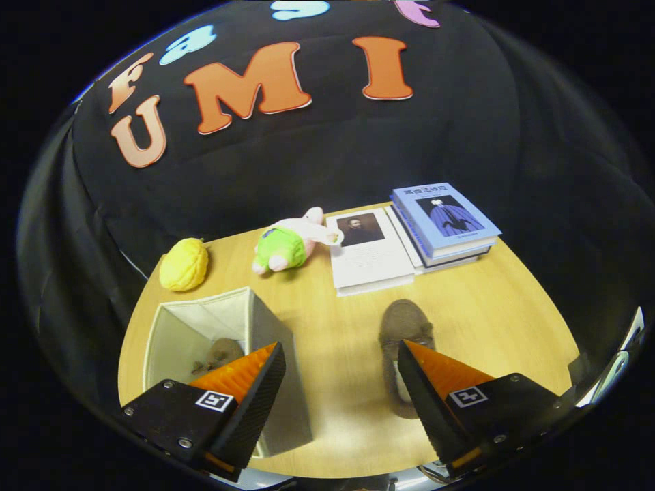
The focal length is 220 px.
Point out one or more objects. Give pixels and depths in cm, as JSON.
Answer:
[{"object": "box", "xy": [184, 333], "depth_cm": 30.5}]

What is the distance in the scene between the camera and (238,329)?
0.33 meters

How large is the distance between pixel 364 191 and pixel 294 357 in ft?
2.03

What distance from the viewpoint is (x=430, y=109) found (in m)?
0.52

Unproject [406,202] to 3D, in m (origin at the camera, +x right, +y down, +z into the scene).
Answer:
(0.180, -0.114, 0.484)

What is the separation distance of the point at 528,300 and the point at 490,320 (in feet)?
0.41

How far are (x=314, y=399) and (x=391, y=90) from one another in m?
0.86

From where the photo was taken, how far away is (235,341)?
13.70 inches

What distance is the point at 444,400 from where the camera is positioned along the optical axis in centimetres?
6.1

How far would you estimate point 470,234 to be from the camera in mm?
361

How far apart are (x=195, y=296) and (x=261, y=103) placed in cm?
63.8

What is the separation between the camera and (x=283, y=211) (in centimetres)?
77.2

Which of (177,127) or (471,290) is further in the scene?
(177,127)

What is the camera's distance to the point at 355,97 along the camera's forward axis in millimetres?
508

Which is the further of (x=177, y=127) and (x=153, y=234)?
(x=153, y=234)

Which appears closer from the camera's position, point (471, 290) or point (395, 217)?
point (471, 290)

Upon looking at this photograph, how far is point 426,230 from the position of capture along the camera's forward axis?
39.3 centimetres

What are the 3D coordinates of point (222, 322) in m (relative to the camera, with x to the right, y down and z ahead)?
(-0.172, 0.139, 0.314)
